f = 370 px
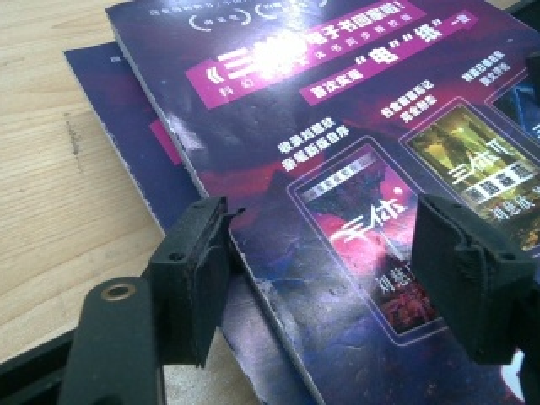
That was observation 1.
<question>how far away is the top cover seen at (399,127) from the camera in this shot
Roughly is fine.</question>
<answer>roughly 5 inches</answer>
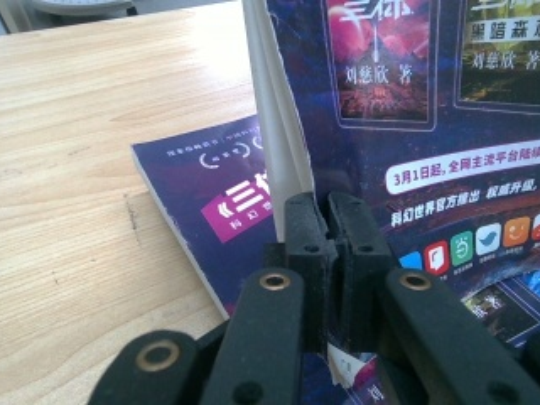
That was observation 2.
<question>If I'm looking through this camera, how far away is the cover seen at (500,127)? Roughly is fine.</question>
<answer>roughly 5 inches</answer>
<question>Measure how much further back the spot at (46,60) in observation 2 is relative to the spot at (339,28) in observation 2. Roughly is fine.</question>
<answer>roughly 9 inches</answer>
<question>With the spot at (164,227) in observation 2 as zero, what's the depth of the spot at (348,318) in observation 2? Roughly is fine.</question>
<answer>roughly -5 inches</answer>
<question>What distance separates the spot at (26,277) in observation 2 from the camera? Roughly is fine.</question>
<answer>roughly 7 inches</answer>
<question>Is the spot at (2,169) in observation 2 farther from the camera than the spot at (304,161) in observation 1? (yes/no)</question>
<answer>yes</answer>
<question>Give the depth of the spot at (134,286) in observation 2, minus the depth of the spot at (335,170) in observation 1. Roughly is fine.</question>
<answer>3 inches</answer>
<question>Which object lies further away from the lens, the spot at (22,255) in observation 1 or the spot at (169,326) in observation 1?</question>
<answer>the spot at (22,255) in observation 1</answer>
